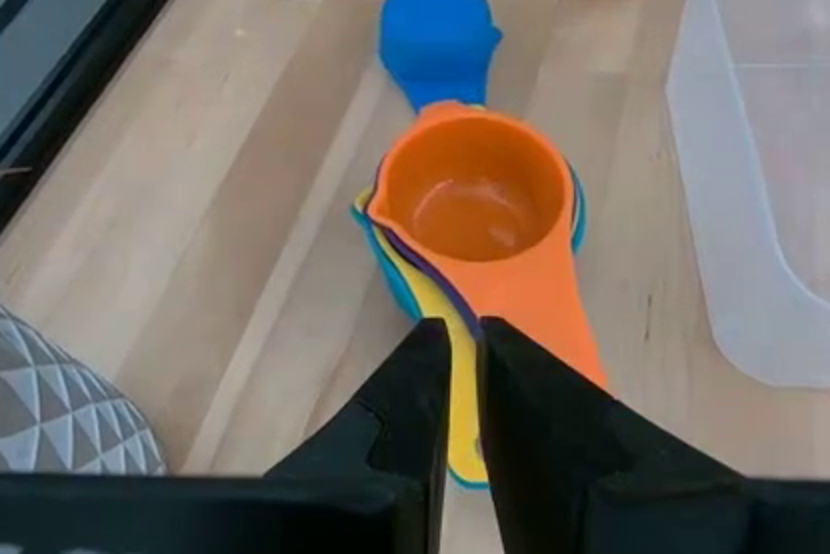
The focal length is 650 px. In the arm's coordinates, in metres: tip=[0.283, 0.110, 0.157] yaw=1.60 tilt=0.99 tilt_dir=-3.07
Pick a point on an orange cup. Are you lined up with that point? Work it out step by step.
Orange cup: pixel (475, 191)
Going straight down, the gripper lands at: (456, 538)
Gap right in the picture ≈ 0.016 m
Gap up in the picture ≈ 0.132 m
Picture right, in the arm's axes = (cos(yaw), sin(yaw)) = (cos(1.60), sin(1.60)) = (-0.029, 1.000)
Picture up, in the arm's axes = (-sin(yaw), cos(yaw)) = (-1.000, -0.029)
Move = gap right × picture right + gap up × picture up = 0.016 × (-0.029, 1.000) + 0.132 × (-1.000, -0.029) = (-0.132, 0.012) m
Goal = tip + move = (0.283, 0.110) + (-0.132, 0.012) = (0.151, 0.122) m
Length of the move = √((-0.132)² + 0.012²) = 0.133 m
Lined up (within 0.02 m)? 0.133 ≥ 0.02, so no
